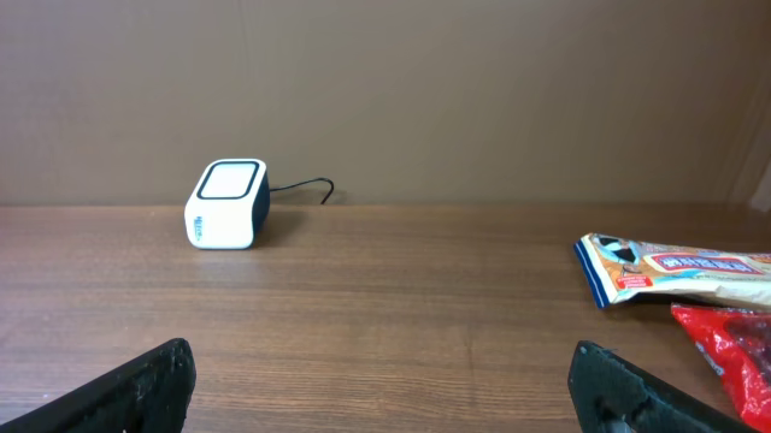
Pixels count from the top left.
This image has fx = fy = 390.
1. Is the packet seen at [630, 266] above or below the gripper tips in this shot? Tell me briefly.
In the shot, the packet seen at [630, 266] is above the gripper tips.
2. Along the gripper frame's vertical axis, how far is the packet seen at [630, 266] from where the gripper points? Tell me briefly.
Go 14 cm down.
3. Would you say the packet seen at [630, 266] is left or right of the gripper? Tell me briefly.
right
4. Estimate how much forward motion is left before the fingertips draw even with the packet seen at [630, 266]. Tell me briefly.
About 28 cm, forward only.
